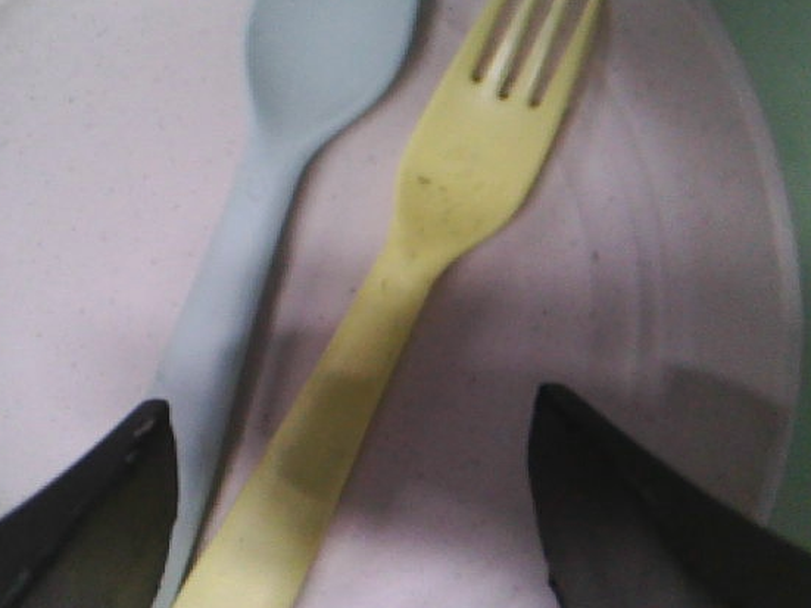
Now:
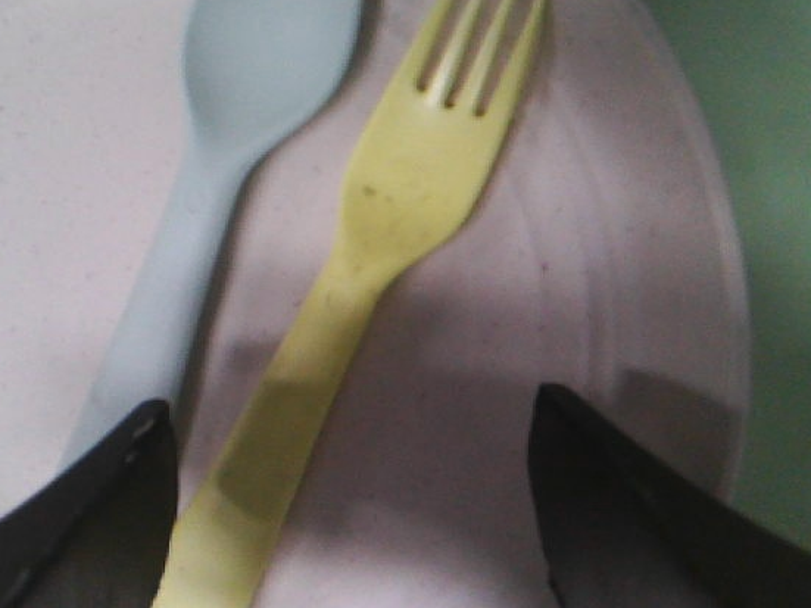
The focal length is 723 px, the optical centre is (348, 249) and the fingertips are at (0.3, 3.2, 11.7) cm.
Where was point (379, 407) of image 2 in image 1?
[430, 391]
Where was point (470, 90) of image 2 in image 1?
[525, 81]
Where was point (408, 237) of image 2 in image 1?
[461, 226]
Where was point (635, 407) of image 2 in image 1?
[682, 403]
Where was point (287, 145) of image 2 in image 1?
[345, 135]
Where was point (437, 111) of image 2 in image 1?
[492, 101]
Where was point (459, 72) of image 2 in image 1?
[515, 63]
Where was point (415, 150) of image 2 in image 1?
[471, 140]
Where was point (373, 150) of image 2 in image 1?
[428, 141]
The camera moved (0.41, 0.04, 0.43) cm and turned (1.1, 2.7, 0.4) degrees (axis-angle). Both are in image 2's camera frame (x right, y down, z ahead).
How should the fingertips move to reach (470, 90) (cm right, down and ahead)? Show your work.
Match in image 1: (525, 81)
Lens distortion: small
Without the rotation = (525, 81) rotated by (-1.1, -2.7, -0.4) degrees = (487, 96)
Shift in x = 487 − 470 = 17 px
Pixels from centre = 487 − 348 = 139 px
Depth = (focal length × move right − pixels from centre × move ahead) / shift = (723 × 0.41 − 139 × 0.43) / 17 = (296.43 − 59.77) / 17 = 236.66 / 17 = 13.9 cm
Right of the camera = (x − centre x) × depth / focal length = (470 − 348) × 13.9 / 723 = 2.3 cm
Down from the camera = (y − centre y) × depth / focal length = (90 − 249) × 13.9 / 723 = -3.1 cm
From the fingertips = (right, down, depth) − fingertips = (2.3, -3.1, 13.9) − (0.3, 3.2, 11.7) = (2.0, -6.3, 2.2) cm
Between the fingers? no
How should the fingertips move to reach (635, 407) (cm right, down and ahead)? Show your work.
Match in image 1: (682, 403)
Lens distortion: small
Without the rotation = (682, 403) rotated by (-1.1, -2.7, -0.4) degrees = (644, 412)
Shift in x = 644 − 635 = 9 px, too small to triangulate
Depth ≈ 12.4 cm
Right of the camera = (x − centre x) × depth / focal length = (635 − 348) × 12.4 / 723 = 4.9 cm
Down from the camera = (y − centre y) × depth / focal length = (407 − 249) × 12.4 / 723 = 2.7 cm
From the fingertips = (right, down, depth) − fingertips = (4.9, 2.7, 12.4) − (0.3, 3.2, 11.7) = (4.6, -0.5, 0.7) cm
Between the fingers? maybe
